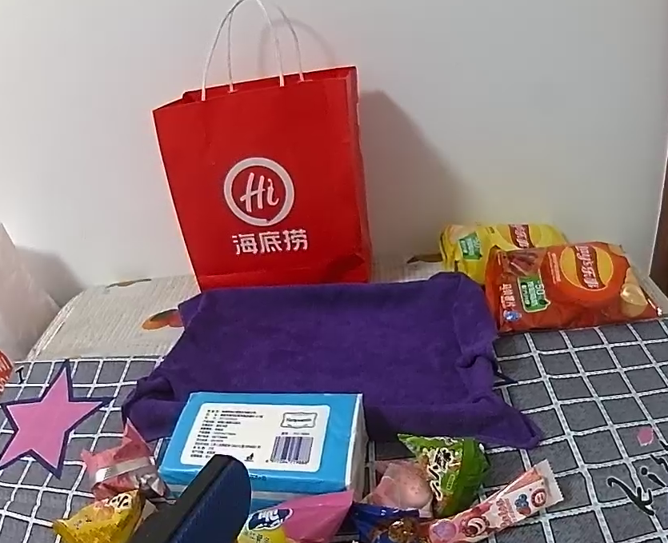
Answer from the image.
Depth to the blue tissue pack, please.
14 inches
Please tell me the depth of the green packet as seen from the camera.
13 inches
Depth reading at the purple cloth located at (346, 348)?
21 inches
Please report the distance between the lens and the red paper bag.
22 inches
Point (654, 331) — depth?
18 inches
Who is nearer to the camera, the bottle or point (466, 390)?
I can't see the bottle here.
